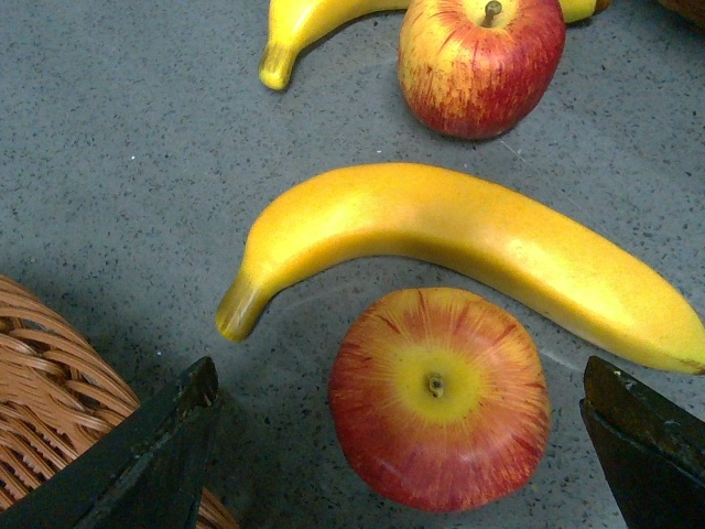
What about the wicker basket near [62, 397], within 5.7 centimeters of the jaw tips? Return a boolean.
False
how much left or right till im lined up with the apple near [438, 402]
Right by 1.5 centimeters.
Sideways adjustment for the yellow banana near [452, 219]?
Right by 3.1 centimeters.
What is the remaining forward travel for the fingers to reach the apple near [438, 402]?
0.8 centimeters.
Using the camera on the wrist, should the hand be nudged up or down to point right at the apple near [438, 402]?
Down.
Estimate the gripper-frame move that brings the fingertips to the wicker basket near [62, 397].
Left by 9.1 centimeters, down by 2.3 centimeters, forward by 1.2 centimeters.
